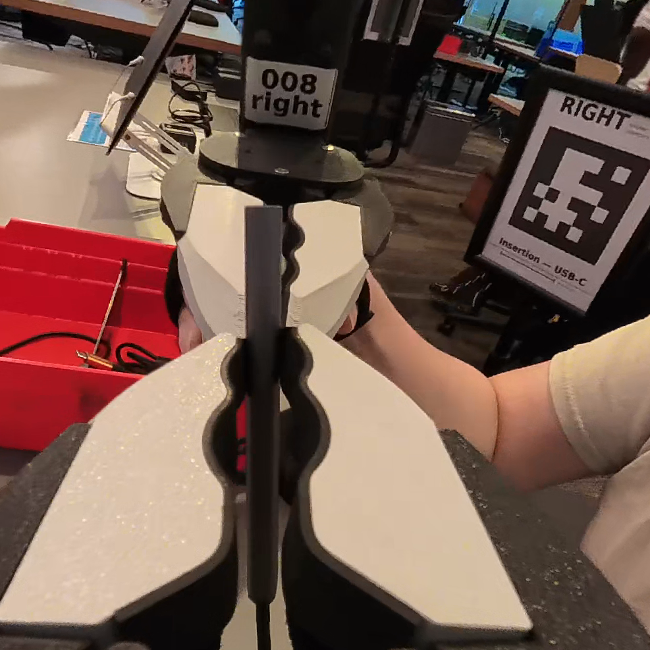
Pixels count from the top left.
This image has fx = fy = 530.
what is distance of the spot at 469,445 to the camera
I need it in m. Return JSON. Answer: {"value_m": 0.094}
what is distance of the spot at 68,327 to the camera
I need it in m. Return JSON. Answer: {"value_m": 0.534}
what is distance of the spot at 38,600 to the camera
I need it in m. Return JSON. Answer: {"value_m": 0.059}
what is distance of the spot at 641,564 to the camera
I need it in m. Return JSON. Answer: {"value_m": 0.362}
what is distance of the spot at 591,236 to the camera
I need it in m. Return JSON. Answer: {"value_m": 0.827}
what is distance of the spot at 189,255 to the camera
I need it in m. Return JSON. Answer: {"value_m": 0.171}
